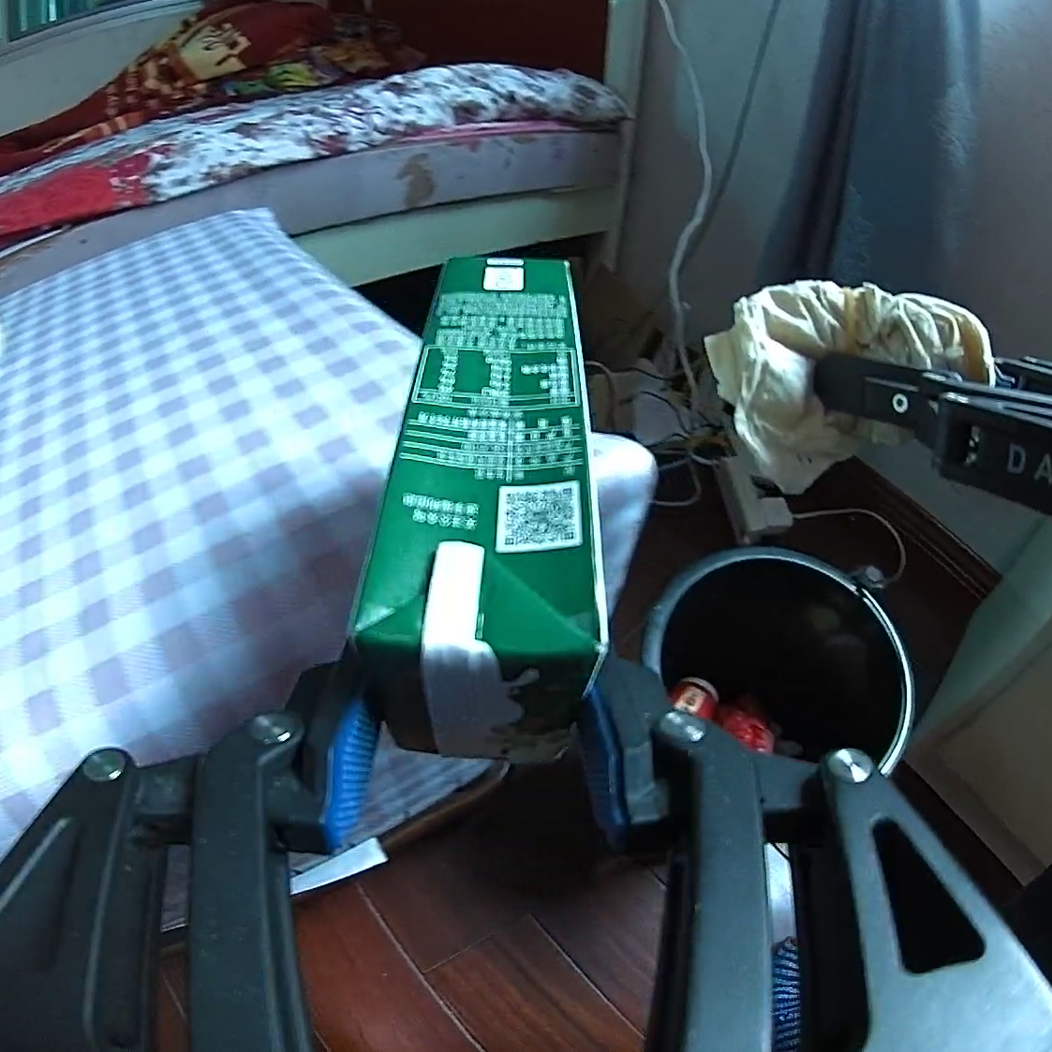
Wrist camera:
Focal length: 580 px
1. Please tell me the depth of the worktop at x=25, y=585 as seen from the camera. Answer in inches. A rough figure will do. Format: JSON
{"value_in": 7}
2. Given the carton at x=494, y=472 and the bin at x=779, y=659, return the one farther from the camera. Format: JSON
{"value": "bin"}
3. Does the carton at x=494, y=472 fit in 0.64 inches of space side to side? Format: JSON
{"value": false}
